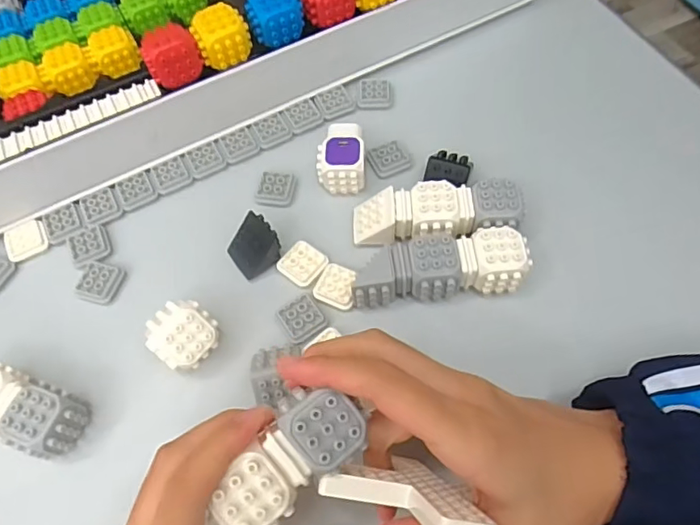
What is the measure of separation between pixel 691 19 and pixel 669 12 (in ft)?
0.194

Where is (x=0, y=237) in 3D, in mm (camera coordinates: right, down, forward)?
(-251, -18, 383)

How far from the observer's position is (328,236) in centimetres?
37.8

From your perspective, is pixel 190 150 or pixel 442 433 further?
pixel 190 150

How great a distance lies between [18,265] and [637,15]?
61.38 inches

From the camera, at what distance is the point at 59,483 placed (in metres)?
0.309

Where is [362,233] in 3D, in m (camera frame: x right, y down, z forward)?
(0.008, -0.020, 0.364)

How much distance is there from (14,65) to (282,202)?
0.240m

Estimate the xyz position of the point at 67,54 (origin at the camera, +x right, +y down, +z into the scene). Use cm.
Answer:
(-22.2, -16.3, 41.8)

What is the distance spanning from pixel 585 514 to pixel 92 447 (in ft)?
0.882

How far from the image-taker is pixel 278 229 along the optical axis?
38.4cm

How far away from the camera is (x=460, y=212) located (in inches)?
13.50

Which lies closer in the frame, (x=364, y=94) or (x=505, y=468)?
(x=505, y=468)

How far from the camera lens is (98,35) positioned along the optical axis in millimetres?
423

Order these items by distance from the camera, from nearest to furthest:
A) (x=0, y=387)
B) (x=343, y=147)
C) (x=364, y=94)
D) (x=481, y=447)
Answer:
(x=481, y=447) < (x=0, y=387) < (x=343, y=147) < (x=364, y=94)

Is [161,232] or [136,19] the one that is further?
[136,19]

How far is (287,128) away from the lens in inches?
16.34

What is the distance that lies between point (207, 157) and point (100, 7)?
166 millimetres

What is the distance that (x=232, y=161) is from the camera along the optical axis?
408 mm

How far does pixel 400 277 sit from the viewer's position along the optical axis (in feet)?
1.071

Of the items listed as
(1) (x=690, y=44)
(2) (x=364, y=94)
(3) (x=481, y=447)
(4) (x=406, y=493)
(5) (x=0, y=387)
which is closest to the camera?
(3) (x=481, y=447)

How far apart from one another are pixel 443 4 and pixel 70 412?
40.4cm

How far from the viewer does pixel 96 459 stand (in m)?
0.314
